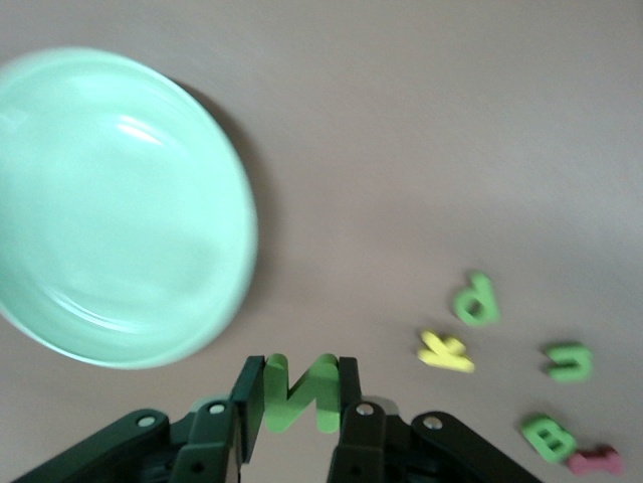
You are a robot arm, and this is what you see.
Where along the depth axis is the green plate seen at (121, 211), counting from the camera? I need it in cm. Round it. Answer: Its depth is about 26 centimetres.
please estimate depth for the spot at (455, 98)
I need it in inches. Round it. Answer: Looks like 9 inches.
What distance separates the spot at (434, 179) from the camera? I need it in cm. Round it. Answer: I'd say 24 centimetres.
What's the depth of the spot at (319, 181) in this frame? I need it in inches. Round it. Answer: Estimated at 10 inches.
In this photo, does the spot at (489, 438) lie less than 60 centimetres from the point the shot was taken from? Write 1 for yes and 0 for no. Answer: 1
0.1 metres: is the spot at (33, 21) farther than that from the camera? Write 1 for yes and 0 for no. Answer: 1
